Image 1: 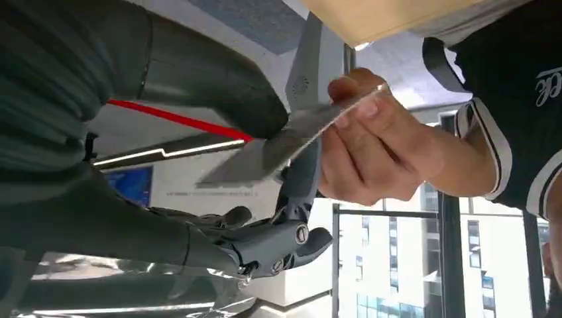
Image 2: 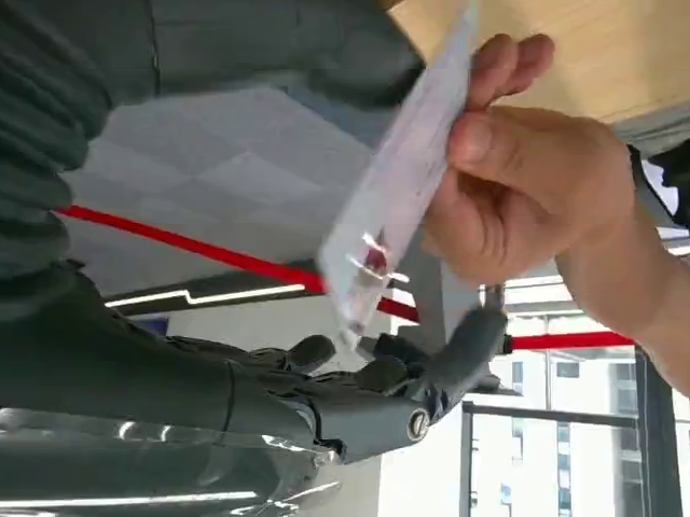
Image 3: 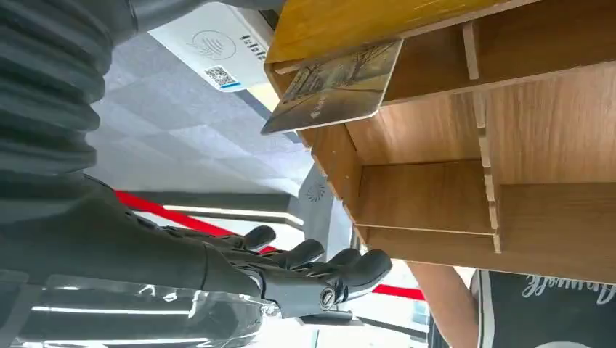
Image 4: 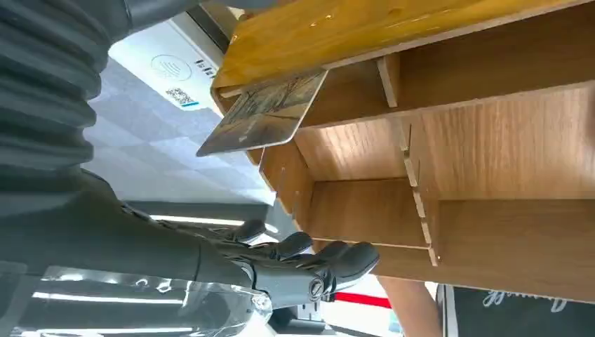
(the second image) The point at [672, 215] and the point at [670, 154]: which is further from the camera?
the point at [672, 215]
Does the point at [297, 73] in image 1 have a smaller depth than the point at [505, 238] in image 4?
no
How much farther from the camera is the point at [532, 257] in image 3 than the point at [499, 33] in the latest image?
6 centimetres
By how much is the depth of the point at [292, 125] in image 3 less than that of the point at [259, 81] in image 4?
4 centimetres
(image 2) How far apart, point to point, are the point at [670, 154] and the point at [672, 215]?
about 19 centimetres
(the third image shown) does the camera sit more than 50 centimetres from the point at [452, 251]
no
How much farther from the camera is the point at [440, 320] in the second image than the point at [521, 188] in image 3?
99 centimetres
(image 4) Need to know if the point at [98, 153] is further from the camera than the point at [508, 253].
yes
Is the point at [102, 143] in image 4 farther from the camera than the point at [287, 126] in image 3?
yes
